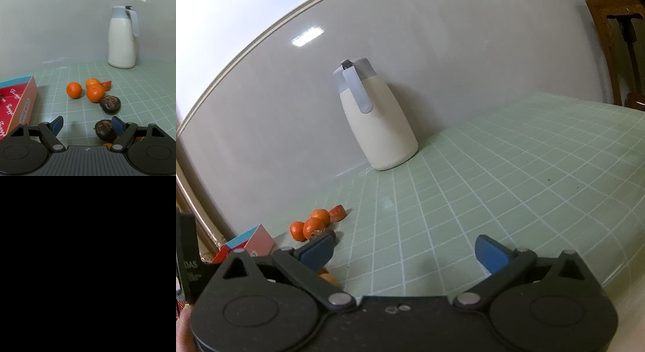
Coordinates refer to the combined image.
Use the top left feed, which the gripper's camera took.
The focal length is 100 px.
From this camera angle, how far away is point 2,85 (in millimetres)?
239

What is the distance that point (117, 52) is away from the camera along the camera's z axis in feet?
1.209

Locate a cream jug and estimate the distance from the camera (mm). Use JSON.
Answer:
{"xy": [121, 40], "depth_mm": 336}

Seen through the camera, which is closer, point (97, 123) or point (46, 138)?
point (46, 138)

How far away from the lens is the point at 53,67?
437 mm

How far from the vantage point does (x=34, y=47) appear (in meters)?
0.431

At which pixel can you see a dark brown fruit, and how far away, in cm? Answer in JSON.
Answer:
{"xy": [104, 130], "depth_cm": 14.0}

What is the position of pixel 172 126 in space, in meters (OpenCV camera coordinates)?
(0.184, 0.080, 0.151)

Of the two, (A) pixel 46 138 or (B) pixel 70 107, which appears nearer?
(A) pixel 46 138

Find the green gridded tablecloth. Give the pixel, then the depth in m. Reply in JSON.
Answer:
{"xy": [142, 95], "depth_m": 0.251}

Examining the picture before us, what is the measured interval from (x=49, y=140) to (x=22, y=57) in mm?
540

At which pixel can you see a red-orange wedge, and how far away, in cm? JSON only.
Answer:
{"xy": [107, 85], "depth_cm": 26.5}

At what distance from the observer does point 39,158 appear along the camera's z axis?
0.143 ft

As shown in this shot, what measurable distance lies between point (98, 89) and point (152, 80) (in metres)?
0.233

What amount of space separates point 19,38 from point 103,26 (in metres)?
0.428

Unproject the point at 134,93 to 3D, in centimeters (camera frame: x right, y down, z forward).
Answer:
(12.7, 1.4, 25.9)

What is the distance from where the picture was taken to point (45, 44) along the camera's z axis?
1.423ft

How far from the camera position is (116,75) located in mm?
353

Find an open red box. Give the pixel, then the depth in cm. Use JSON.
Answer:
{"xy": [24, 95], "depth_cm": 18.2}

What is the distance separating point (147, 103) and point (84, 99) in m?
0.161

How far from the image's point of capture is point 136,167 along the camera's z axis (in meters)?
0.037

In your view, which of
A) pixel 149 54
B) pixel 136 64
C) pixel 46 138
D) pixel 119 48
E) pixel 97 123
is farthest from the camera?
pixel 149 54
